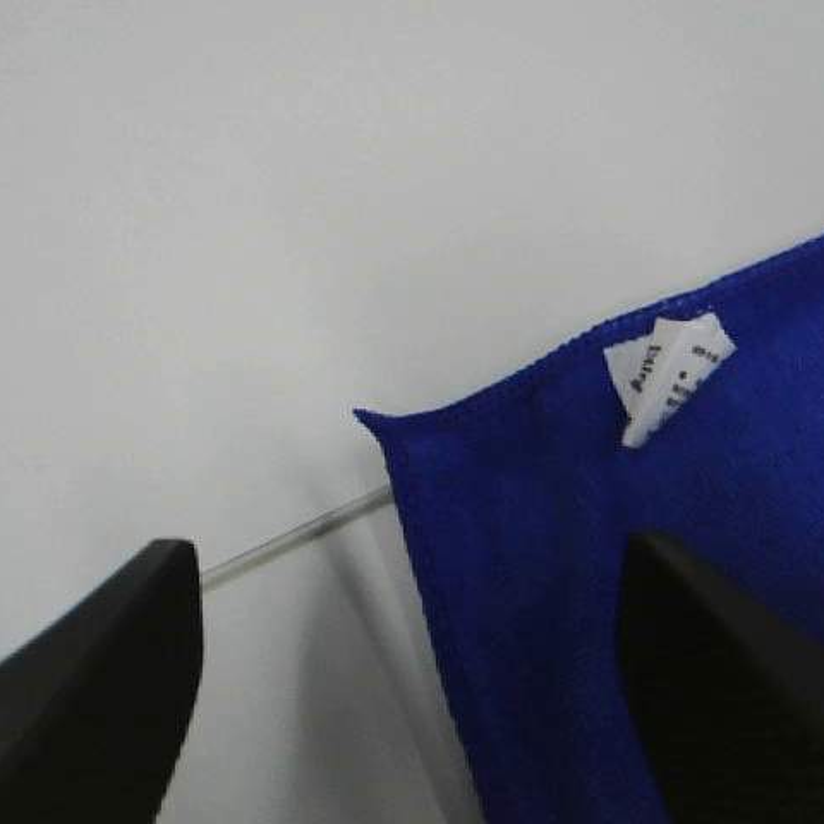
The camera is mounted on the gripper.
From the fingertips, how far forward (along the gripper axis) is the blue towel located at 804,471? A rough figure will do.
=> 5 cm
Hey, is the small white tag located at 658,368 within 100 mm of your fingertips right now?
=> yes
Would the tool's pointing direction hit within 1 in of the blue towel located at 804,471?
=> no
